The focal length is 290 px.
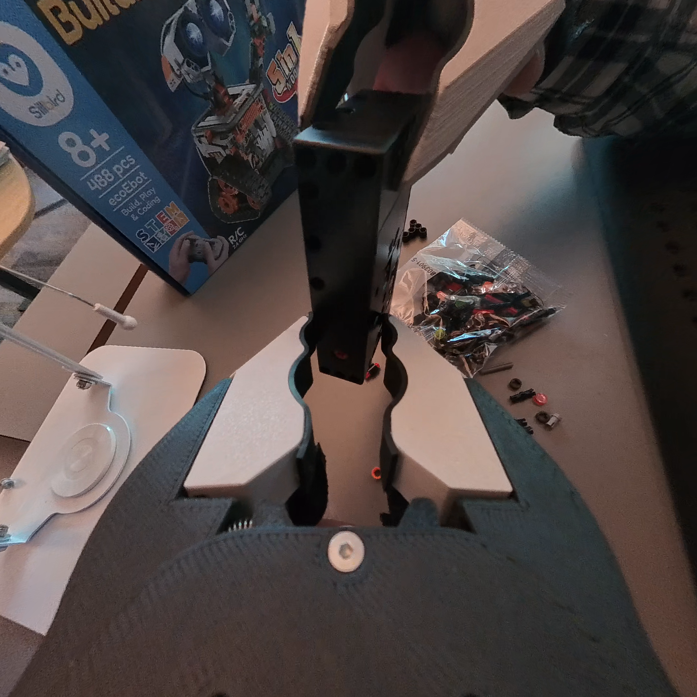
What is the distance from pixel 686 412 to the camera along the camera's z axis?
6.82 inches

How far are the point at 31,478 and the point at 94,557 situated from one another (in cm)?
33.7

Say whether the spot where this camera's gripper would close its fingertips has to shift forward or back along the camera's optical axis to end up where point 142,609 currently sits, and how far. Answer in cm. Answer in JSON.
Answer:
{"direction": "back", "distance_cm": 10.9}

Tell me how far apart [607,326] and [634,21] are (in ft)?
0.593

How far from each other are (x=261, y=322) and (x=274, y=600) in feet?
0.899

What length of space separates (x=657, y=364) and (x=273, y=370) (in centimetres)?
24.7

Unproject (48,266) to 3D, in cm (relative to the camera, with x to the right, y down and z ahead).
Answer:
(-188.6, -51.7, 183.8)

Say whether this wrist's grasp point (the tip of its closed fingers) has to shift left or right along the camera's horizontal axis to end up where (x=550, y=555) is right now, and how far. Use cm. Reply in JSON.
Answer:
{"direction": "right", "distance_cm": 3.6}

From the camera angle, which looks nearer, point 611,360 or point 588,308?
point 611,360

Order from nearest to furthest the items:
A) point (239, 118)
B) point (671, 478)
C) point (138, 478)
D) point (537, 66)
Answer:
point (138, 478) → point (537, 66) → point (671, 478) → point (239, 118)

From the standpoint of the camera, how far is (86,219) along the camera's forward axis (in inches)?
77.88

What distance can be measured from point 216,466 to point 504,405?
20.4 centimetres

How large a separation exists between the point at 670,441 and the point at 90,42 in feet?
1.432

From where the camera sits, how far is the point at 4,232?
17.0 cm

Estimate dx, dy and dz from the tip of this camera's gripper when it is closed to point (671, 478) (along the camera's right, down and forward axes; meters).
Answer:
(0.187, 0.091, 0.018)

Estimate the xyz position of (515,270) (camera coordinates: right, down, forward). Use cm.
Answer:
(14.1, -6.6, 24.7)

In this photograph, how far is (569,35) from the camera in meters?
0.165

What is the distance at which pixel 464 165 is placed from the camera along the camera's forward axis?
33.5cm

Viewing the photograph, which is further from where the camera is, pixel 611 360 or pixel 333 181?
pixel 611 360

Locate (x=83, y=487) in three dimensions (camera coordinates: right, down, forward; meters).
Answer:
(-0.222, 0.116, 0.244)

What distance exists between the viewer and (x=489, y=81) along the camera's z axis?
82mm

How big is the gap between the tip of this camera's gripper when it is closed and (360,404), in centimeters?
10.5

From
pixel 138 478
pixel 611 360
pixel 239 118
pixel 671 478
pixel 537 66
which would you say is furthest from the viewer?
pixel 239 118

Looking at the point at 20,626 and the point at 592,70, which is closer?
the point at 592,70

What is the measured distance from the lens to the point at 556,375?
0.213 m

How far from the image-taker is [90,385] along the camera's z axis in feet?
0.937

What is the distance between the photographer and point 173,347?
310mm
